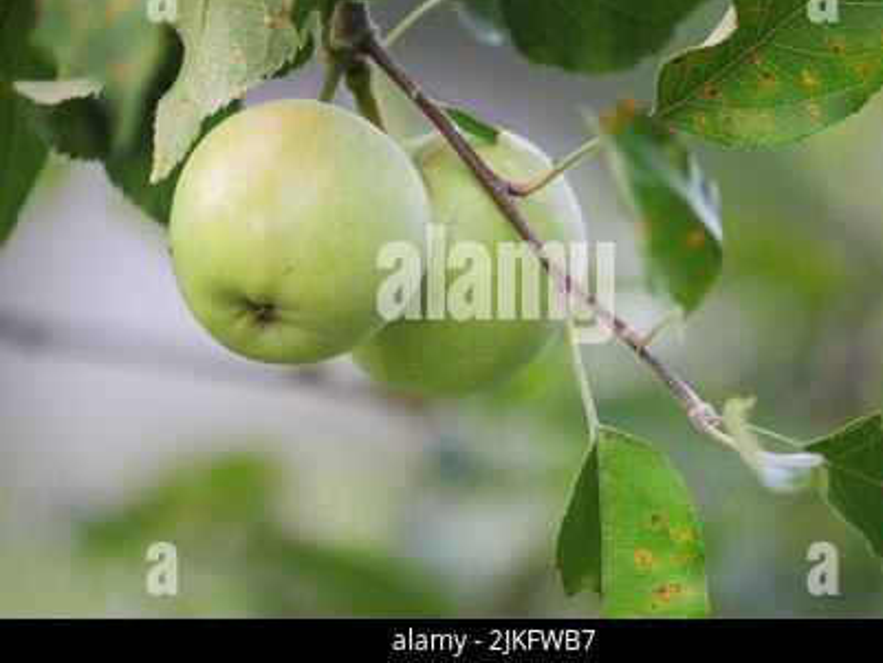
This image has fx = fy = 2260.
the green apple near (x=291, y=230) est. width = 2.7 inches
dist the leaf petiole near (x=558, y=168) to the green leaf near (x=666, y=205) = 3.1 inches
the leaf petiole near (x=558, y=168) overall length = 1.0 inches
